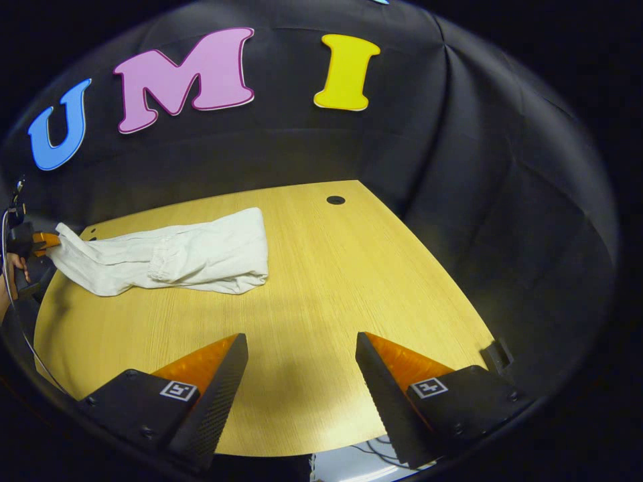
1. Distance of the spot at (326, 213) from the lens?
23.1 inches
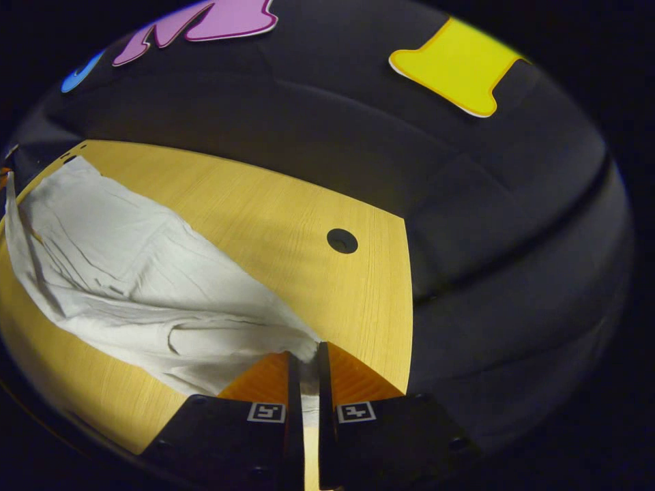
2. Distance of the tabletop seen at (278, 225) from the lens?
12.7 inches
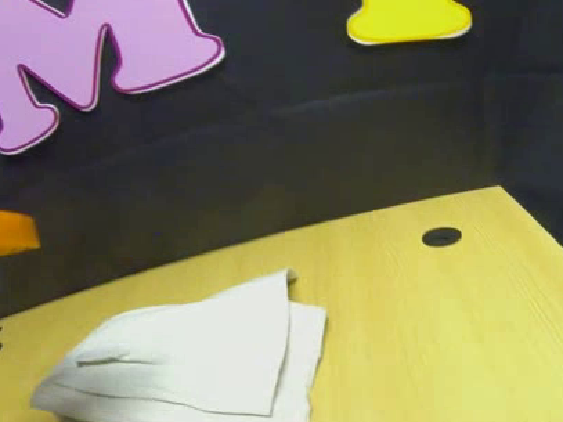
3. Distance of the trousers seen at (201, 365) from the lens?
16.5 inches
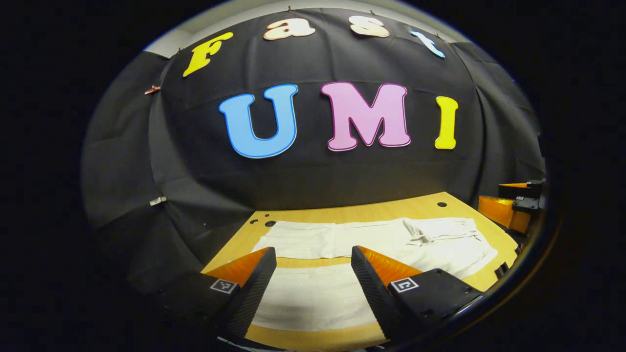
4. Distance of the pale wooden table seen at (342, 212) from the lens?
27.8 inches
